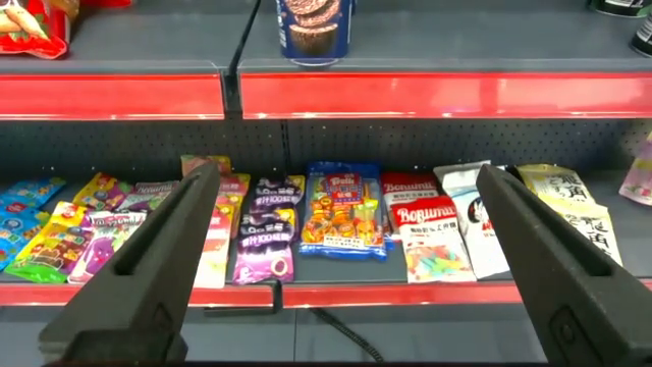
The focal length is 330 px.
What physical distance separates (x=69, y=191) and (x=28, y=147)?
0.126 metres

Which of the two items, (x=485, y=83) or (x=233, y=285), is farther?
(x=233, y=285)

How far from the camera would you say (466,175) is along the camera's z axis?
0.703m

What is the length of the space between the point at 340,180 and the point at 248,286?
0.926ft

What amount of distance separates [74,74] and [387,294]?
539 millimetres

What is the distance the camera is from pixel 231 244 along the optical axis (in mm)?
656

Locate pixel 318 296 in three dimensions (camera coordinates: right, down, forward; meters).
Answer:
(-0.012, 0.186, 0.596)

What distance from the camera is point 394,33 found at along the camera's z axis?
0.350m

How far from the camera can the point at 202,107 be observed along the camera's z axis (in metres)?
0.309

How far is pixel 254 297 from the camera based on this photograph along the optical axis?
1.961ft

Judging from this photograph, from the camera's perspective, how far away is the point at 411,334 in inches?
36.39

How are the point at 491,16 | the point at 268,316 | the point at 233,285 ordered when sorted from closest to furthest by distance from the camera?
the point at 491,16, the point at 233,285, the point at 268,316

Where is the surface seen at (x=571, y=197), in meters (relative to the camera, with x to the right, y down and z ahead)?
(0.530, 0.014, 0.725)

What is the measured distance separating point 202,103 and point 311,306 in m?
0.414

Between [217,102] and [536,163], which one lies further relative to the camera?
[536,163]

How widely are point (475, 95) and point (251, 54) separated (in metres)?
0.209

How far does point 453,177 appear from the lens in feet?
2.284

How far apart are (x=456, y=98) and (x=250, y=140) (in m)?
0.514

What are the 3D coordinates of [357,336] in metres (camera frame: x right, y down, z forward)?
(0.086, 0.394, 0.909)

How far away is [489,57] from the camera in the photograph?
1.016 ft

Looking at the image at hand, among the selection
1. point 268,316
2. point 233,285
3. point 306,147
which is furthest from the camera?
point 268,316

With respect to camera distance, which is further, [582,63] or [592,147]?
[592,147]

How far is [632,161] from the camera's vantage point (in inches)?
31.38
